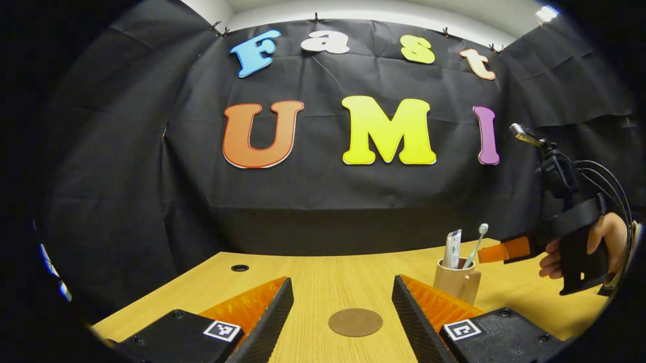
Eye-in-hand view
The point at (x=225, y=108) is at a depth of 27.2in.
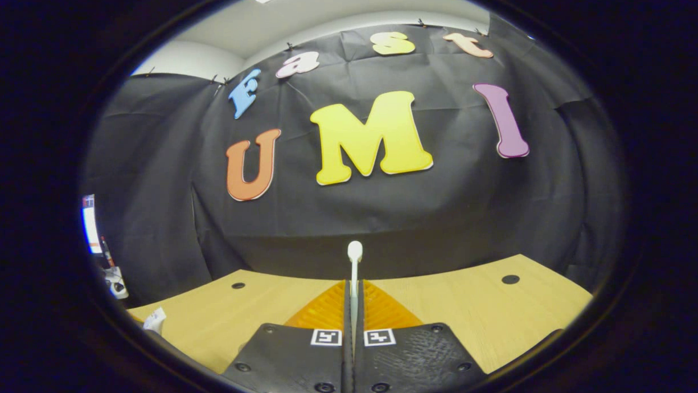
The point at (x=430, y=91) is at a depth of 18.2in.
